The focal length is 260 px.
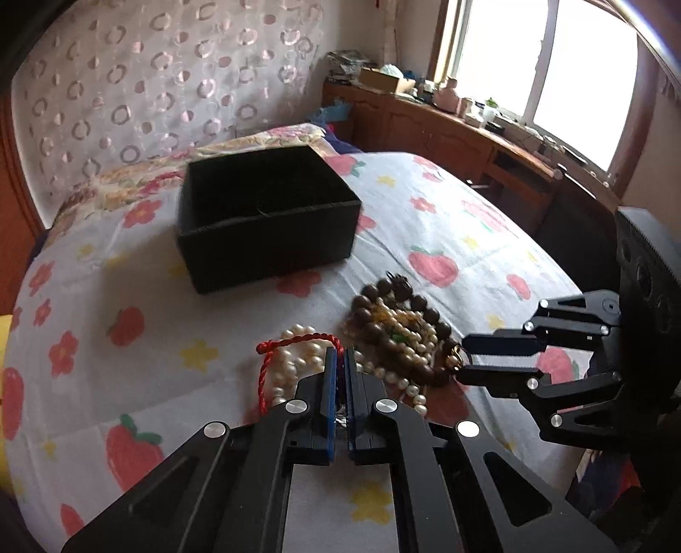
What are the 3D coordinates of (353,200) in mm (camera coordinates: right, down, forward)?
(10, -64, 179)

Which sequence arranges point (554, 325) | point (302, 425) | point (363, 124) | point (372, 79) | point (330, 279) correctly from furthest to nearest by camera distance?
point (363, 124)
point (372, 79)
point (330, 279)
point (554, 325)
point (302, 425)

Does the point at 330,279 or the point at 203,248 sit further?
the point at 330,279

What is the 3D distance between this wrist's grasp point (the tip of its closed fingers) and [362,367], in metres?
0.03

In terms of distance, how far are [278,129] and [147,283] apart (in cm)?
129.9

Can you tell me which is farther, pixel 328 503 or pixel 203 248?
pixel 203 248

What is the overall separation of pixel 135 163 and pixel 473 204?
203.8cm

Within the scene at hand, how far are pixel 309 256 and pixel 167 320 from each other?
117 millimetres

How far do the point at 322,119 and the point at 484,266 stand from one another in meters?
1.71

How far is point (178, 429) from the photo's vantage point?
0.371 feet

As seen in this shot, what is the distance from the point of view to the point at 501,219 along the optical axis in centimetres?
31.9

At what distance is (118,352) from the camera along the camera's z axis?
0.437 feet

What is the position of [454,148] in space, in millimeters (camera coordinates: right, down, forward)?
(608, -747, 1146)

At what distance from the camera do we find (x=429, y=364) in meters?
0.15

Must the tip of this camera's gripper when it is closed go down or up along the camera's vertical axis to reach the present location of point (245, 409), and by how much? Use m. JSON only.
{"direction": "down", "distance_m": 0.033}

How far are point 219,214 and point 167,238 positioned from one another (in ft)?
0.19

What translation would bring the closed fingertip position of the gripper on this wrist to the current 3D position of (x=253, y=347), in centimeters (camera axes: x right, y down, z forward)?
(-5.4, 0.2, 2.6)

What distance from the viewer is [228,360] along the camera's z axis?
0.485ft

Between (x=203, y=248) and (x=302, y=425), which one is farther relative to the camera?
(x=203, y=248)

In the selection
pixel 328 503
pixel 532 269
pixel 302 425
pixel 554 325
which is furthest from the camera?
pixel 532 269

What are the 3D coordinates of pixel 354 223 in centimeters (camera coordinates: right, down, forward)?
(1.1, -4.8, 18.6)

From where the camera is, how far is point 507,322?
0.19 meters

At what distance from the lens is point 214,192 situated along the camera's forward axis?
0.745 ft

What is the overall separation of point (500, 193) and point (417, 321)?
154.1 cm

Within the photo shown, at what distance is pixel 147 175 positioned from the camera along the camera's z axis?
81.5 cm

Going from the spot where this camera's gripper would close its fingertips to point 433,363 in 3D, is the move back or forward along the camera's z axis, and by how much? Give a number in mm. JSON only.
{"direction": "forward", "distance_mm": 26}

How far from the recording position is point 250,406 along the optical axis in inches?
5.17
